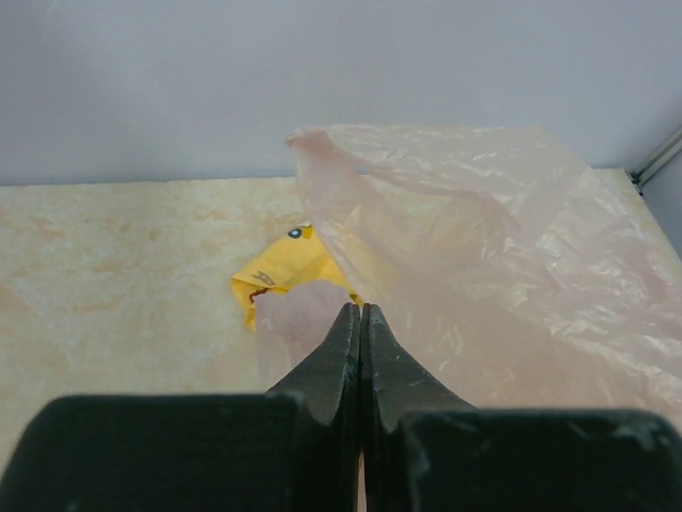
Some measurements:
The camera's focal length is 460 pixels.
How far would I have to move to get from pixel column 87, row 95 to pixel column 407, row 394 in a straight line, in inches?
22.7 in
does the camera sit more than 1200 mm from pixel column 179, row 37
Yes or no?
No
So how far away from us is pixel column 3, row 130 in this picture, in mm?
546 mm
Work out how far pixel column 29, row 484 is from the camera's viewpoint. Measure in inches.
1.2 in
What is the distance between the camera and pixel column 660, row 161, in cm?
84.8 cm
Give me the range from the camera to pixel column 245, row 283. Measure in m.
0.577 m
